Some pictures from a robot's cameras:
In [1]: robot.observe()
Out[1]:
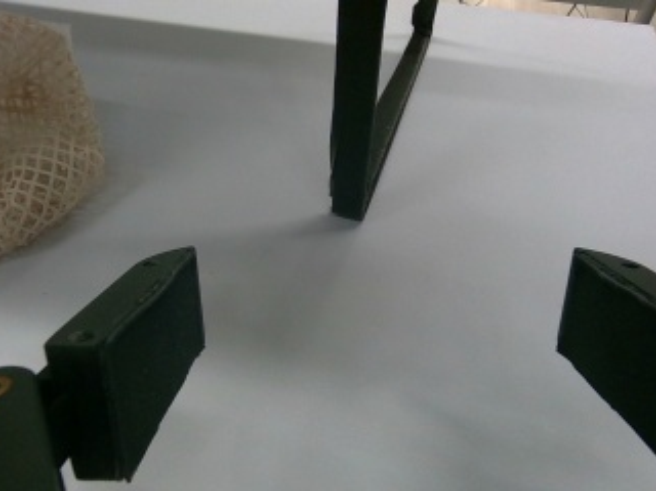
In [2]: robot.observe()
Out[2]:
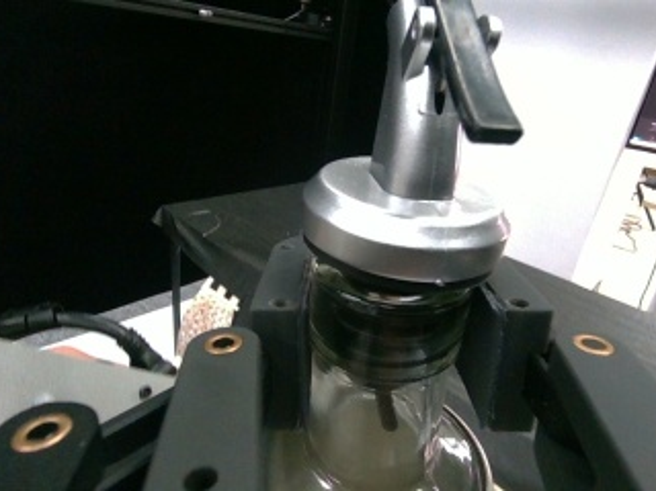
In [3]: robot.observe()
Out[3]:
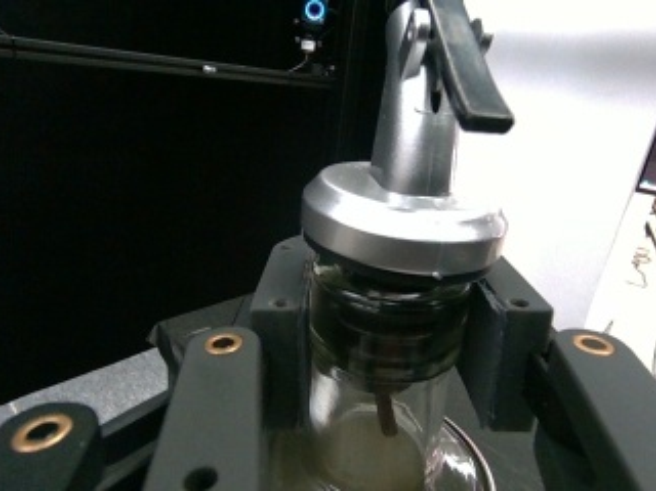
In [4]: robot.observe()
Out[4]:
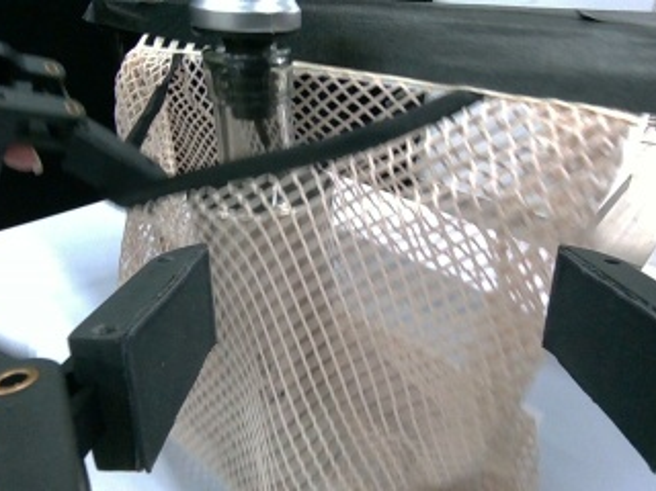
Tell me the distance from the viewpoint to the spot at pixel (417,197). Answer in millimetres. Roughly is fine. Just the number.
144
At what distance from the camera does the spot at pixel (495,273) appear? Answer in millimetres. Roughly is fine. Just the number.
136
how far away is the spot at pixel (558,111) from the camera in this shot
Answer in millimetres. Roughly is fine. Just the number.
115
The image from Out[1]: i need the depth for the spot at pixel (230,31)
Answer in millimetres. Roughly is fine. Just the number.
308
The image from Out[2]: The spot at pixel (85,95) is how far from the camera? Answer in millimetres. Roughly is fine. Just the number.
1144
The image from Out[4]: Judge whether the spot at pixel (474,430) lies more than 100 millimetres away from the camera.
Yes.
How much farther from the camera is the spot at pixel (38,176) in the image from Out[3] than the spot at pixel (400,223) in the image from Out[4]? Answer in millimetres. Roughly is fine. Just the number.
927
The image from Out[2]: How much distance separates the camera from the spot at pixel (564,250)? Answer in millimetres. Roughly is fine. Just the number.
1660
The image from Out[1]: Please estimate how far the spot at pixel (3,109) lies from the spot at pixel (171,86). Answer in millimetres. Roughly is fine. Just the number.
96
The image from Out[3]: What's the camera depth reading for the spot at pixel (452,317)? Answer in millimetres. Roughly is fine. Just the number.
82
